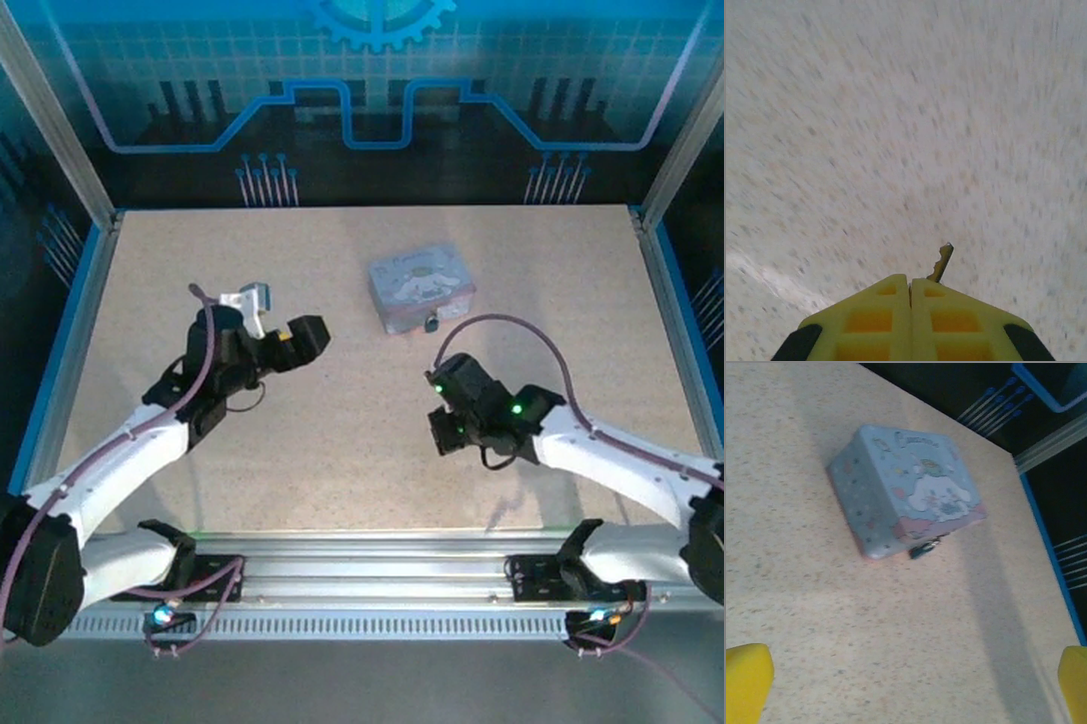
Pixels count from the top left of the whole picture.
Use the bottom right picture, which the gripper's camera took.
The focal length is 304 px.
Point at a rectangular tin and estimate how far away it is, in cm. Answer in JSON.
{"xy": [910, 487], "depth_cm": 31.8}
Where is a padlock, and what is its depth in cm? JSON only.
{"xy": [924, 550], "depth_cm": 37.5}
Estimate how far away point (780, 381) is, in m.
0.355
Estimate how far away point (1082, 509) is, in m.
0.737
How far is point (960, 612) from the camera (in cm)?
41.7
